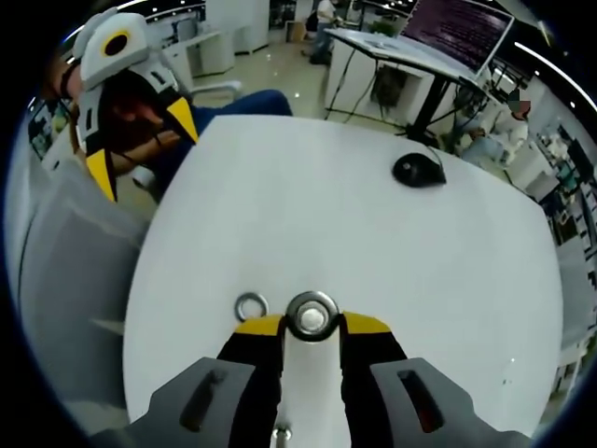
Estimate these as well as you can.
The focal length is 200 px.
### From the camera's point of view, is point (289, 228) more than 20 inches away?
No.

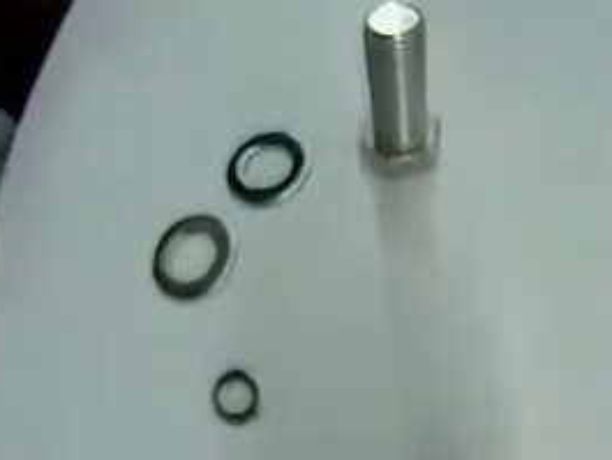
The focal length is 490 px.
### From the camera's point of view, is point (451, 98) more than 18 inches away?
No.

